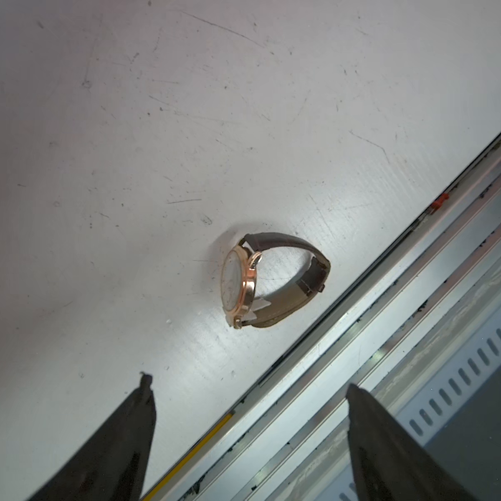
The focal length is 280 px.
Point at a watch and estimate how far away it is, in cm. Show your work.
Pixel: (259, 315)
Endpoints: (273, 232), (278, 321)
Apparent span = √((278 − 273)² + (321 − 232)²) = 89 px
Real span ≈ 5.4 cm
Depth = focal length × real span / apparent span = 280 × 5.4 / 89 = 17.0 cm
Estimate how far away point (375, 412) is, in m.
0.079
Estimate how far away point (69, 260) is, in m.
0.170
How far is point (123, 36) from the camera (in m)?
0.163
